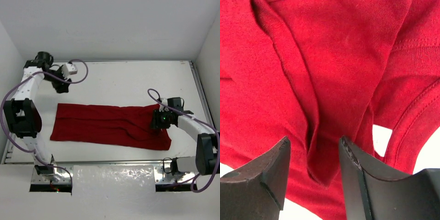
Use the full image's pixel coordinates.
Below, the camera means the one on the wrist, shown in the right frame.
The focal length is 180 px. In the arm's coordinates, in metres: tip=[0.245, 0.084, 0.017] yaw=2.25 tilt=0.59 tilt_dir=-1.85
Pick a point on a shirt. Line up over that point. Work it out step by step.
Shirt: at (318, 92)
Going straight down, the gripper lands at: (315, 136)
Error right in the image ≈ 0.001 m
Error up in the image ≈ 0.036 m
Image right, in the arm's axes = (cos(yaw), sin(yaw)) = (cos(2.25), sin(2.25)) = (-0.628, 0.778)
Image up, in the arm's axes = (-sin(yaw), cos(yaw)) = (-0.778, -0.628)
Move = error right × image right + error up × image up = 0.001 × (-0.628, 0.778) + 0.036 × (-0.778, -0.628) = (-0.029, -0.022) m
Goal = tip + move = (0.245, 0.084) + (-0.029, -0.022) = (0.216, 0.062) m
Length of the move = √((-0.029)² + (-0.022)²) = 0.036 m
Lined up to begin with (within 0.02 m)? 0.036 ≥ 0.02, so no
